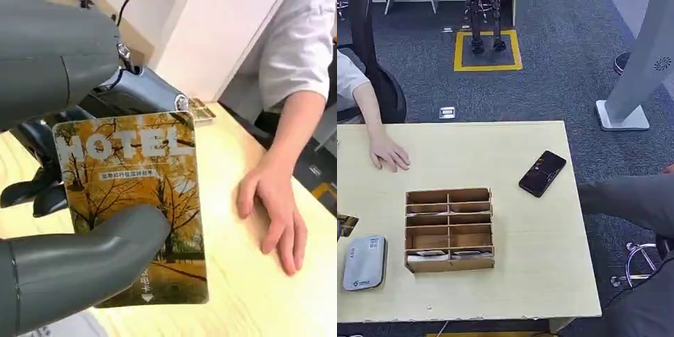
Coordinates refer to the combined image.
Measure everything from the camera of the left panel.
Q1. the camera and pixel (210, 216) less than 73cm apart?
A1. Yep.

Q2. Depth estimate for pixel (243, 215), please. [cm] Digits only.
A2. 37.6

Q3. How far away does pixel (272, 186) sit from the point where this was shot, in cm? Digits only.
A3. 39.2

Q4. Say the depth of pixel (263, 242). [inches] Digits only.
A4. 14.0

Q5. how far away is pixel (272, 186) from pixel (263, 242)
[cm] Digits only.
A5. 7.5

